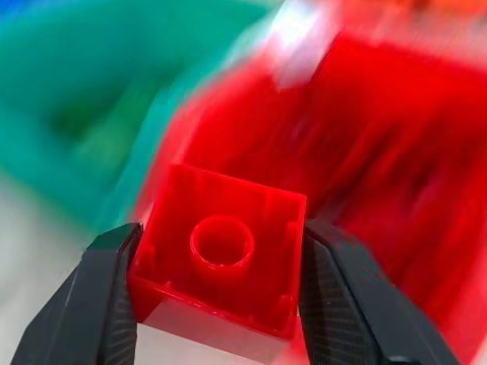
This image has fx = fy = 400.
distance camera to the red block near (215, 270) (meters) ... 0.079
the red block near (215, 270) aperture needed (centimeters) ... 3.2
